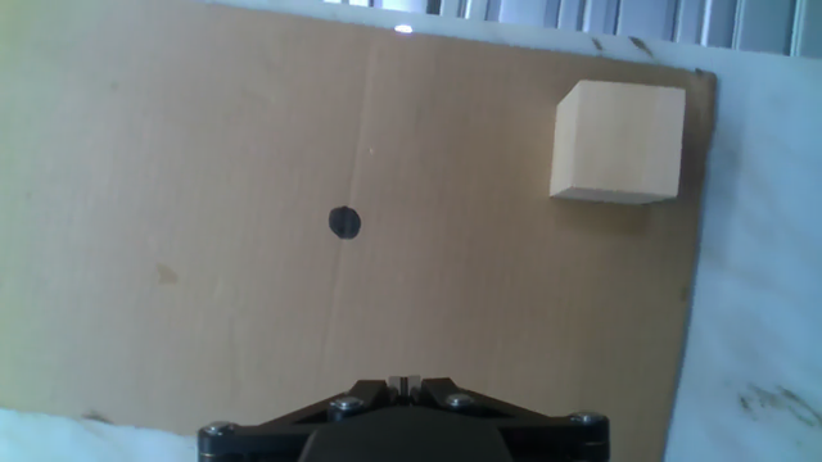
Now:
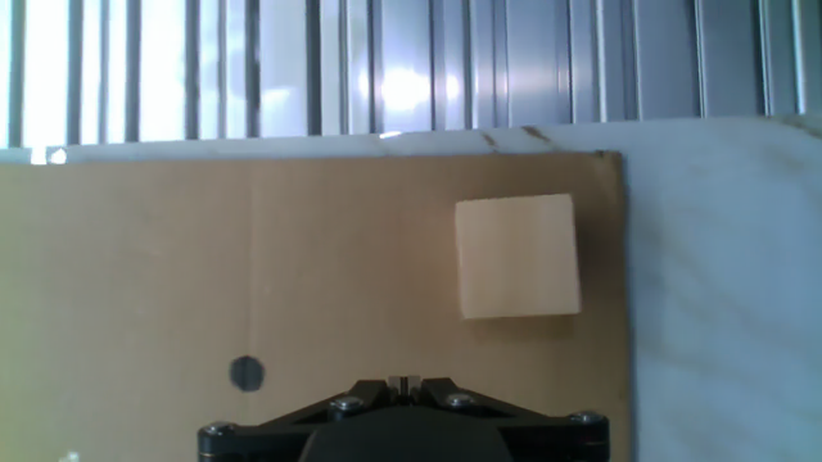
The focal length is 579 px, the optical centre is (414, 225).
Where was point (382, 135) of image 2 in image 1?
[498, 23]
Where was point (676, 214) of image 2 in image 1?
[756, 140]
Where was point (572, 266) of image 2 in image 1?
[676, 154]
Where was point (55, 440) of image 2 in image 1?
[152, 257]
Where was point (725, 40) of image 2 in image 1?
out of view
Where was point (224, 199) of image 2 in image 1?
[342, 60]
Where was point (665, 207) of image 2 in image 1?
[748, 132]
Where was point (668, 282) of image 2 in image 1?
[738, 200]
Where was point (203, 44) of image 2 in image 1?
out of view
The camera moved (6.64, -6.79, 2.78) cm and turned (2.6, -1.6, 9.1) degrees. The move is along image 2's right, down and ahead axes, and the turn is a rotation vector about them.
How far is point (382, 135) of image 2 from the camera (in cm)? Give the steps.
Same point in image 1: (498, 23)
Lens distortion: small
Corrected for the turn = (498, 23) rotated by (-2.6, 1.6, -9.1) degrees = (482, 39)
Parallax in x = 482 − 382 = 100 px
Pixels from centre = 482 − 414 = 68 px
Depth = (focal length × move right − pixels from centre × move ahead) ÷ parallax = (579 × 6.64 − 68 × 2.78) ÷ 100 = (3844.56 − 189.04) ÷ 100 = 3655.52 ÷ 100 = 36.6 cm
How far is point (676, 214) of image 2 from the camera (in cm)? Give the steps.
Same point in image 1: (756, 140)
Lens distortion: small
Corrected for the turn = (756, 140) rotated by (-2.6, 1.6, -9.1) degrees = (759, 111)
Parallax in y = 111 − 214 = -103 px
Pixels from centre = 111 − 225 = -114 px
Depth = (focal length × move down − pixels from centre × move ahead) ÷ parallax = (579 × (-6.79) − (-114) × 2.78) ÷ (-103) = (-3931.41 − (-316.92)) ÷ (-103) = -3614.49 ÷ (-103) = 35.1 cm
